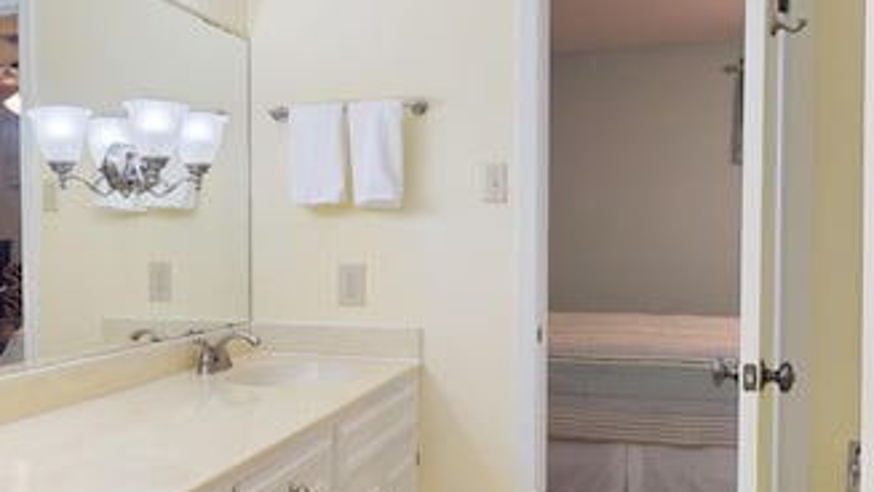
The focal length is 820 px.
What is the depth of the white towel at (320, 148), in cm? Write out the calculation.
Edge pixels: (316, 104), (320, 206)
Actual size ≈ 32.1 cm
Size in the image = sqrt((320 - 316)^2 + (206 - 104)^2) = 102 px
Distance from the camera = focal length * actual size / size in the image = 820 * 32.1 / 102 = 258.1 cm
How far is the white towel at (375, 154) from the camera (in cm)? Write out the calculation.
Edge pixels: (375, 100), (375, 208)
Actual size ≈ 32.7 cm
Size in the image = 208 - 100 = 108 px
Distance from the camera = focal length * actual size / size in the image = 820 * 32.7 / 108 = 248.3 cm
